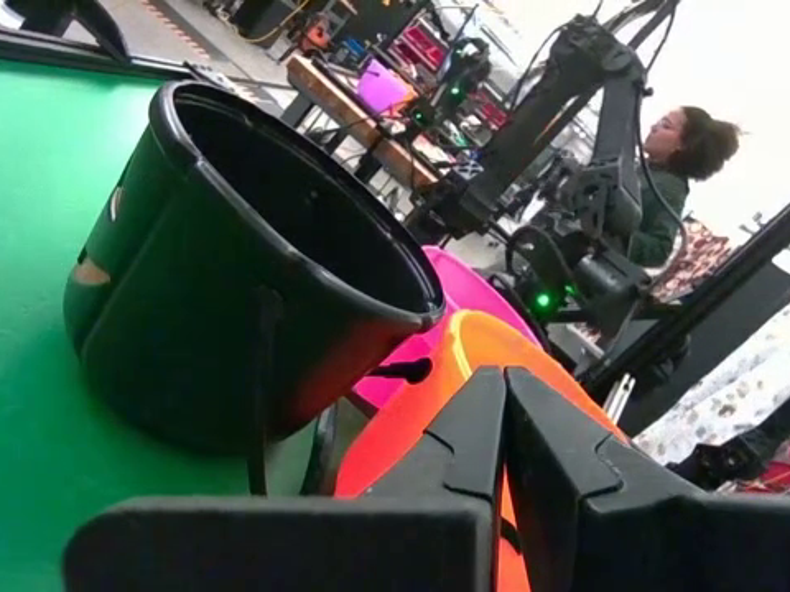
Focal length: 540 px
[INFO] dist the black bucket at pixel (237, 219) to the orange bucket at pixel (479, 344): 17.6 centimeters.
[INFO] farther object (the orange bucket at pixel (479, 344) | the black bucket at pixel (237, 219)): The orange bucket.
[INFO] the black bucket at pixel (237, 219) width, estimated: 14.3 centimeters.
